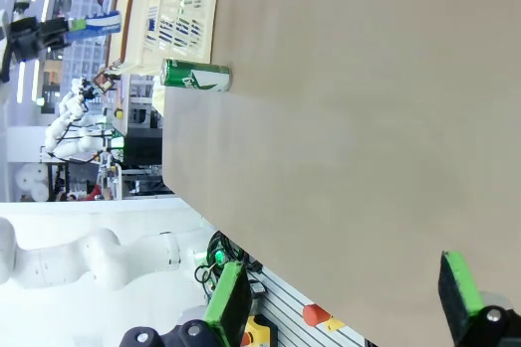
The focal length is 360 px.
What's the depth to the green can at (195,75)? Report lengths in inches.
Approximately 23.7 in.
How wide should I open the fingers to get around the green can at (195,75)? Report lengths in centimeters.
It measures about 4.8 cm.
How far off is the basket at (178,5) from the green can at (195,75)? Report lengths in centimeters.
19.7 cm or so.
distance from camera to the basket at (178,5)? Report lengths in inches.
I'd estimate 26.5 in.
